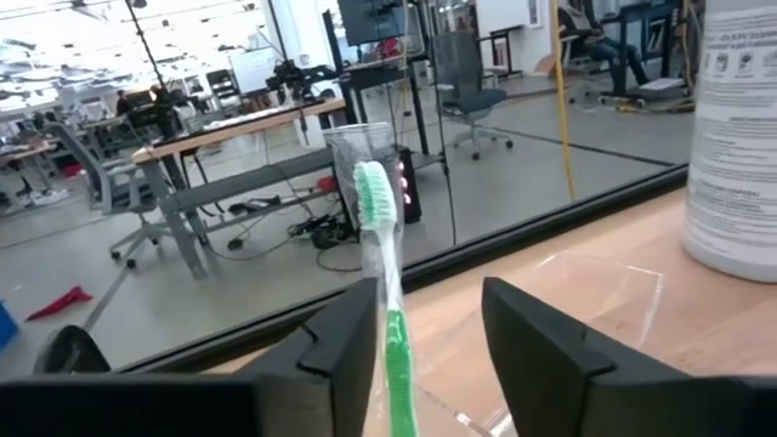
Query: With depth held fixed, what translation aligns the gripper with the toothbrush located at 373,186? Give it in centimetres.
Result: 1.8 left, 1.3 up
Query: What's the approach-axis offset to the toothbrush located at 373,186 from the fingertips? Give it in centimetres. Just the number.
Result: 6.5
